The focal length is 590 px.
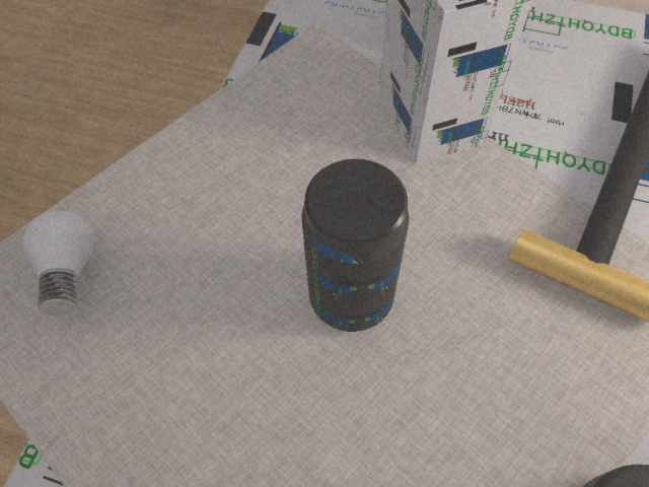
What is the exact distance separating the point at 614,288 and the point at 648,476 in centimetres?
12.9

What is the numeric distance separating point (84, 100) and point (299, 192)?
1503 millimetres

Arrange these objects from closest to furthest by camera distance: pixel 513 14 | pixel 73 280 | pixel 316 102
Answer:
pixel 513 14 < pixel 73 280 < pixel 316 102

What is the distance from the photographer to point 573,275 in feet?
1.414

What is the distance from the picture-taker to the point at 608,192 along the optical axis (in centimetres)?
46.5

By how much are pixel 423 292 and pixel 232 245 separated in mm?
155

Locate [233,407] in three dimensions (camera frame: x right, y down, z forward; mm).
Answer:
(-63, 113, 409)

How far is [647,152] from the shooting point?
48.6 cm

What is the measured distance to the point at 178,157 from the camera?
52.0 centimetres

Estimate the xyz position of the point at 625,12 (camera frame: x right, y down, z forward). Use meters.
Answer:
(0.306, -0.235, 0.604)

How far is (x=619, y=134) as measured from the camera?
0.525 m

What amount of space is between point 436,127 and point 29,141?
1552 mm

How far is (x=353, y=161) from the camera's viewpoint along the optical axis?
0.351m

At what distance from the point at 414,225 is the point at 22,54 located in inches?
72.19

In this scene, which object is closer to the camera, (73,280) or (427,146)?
(73,280)

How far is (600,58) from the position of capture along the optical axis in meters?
0.572

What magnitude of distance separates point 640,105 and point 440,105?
0.636 feet

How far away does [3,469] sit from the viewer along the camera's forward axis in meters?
1.250

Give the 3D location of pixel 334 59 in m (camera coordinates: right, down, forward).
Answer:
(0.009, -0.179, 0.577)

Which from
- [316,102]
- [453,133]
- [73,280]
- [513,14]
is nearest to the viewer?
[513,14]

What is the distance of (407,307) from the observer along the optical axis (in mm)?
444

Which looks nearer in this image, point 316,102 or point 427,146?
point 427,146

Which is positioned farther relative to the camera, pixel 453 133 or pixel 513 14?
pixel 453 133
